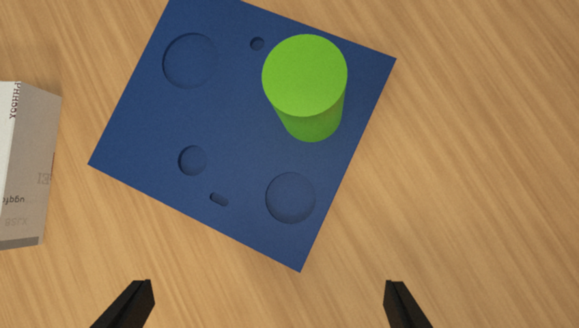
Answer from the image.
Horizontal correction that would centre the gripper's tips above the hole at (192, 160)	94 mm
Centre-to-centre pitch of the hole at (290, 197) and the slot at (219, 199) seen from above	49 mm
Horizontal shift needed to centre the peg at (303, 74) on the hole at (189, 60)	97 mm
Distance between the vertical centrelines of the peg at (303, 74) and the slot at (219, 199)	86 mm
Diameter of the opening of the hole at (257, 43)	11 mm
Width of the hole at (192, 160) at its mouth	22 mm
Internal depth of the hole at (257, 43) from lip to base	5 mm
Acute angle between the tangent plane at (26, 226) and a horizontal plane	90°
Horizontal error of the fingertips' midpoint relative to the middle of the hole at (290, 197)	37 mm
